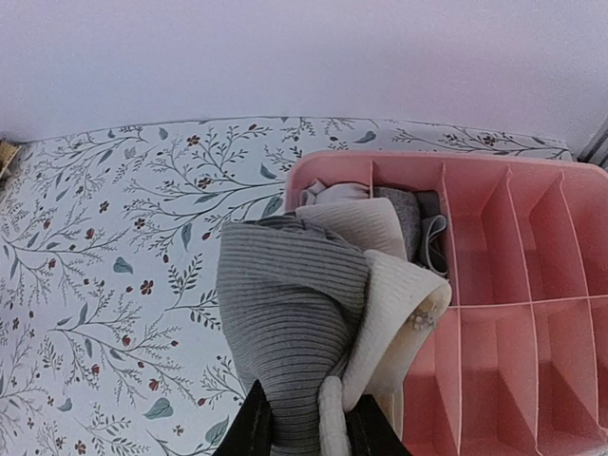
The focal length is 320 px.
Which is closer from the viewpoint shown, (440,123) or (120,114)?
(440,123)

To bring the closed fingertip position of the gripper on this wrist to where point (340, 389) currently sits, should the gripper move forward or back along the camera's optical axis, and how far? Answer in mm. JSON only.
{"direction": "back", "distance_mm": 20}

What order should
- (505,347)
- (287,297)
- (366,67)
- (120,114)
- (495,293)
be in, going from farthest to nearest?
(120,114) > (366,67) > (495,293) > (505,347) > (287,297)

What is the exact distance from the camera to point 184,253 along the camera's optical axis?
12.41 inches

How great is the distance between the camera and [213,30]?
282 mm

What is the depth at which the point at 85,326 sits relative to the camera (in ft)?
0.950

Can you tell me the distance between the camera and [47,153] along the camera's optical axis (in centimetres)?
44.1

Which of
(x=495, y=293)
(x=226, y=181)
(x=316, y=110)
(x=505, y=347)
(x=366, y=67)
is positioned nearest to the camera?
(x=505, y=347)

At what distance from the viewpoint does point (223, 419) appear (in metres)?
0.238

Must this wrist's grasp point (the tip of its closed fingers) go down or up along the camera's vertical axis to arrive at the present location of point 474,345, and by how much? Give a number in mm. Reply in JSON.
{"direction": "down", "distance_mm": 50}

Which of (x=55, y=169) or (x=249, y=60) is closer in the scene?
(x=249, y=60)

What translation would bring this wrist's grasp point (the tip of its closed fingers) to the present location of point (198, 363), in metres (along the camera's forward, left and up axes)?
(0.170, 0.098, -0.072)

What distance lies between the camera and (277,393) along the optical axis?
74 mm

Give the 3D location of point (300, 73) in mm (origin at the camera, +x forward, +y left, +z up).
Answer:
(325, 5, 165)

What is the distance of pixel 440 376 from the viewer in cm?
21.8

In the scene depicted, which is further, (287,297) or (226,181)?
(226,181)

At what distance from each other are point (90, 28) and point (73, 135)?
246 mm

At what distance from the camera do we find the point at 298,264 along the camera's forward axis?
0.088 metres

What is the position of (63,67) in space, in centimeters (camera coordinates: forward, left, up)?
(32.0, 33.2, 21.6)

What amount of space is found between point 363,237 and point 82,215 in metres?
0.406

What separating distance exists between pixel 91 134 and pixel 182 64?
0.241 m

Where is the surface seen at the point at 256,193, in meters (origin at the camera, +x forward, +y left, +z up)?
(0.337, 0.051, 0.034)

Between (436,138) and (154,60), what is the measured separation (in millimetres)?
343

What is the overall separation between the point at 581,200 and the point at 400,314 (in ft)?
0.936

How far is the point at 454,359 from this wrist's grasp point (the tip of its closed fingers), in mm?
143

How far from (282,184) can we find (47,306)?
13.09 inches

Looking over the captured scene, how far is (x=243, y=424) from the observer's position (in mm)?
64
